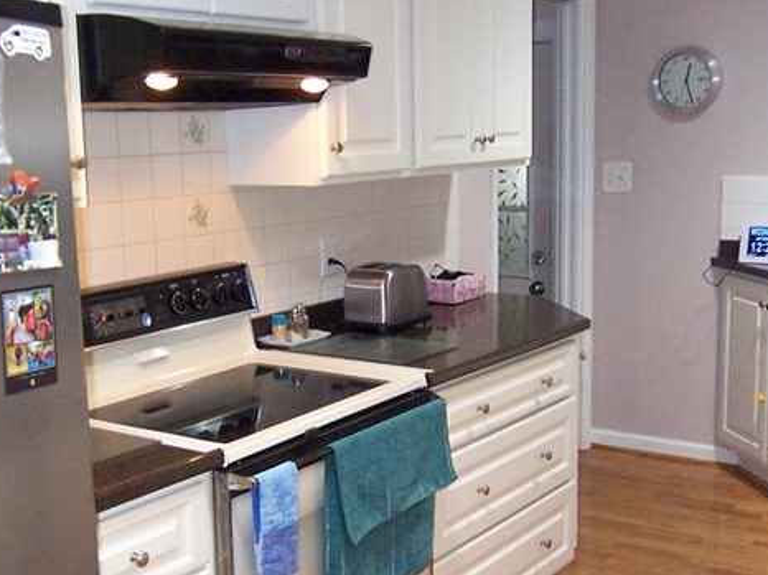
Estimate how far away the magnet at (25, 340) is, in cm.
168.0
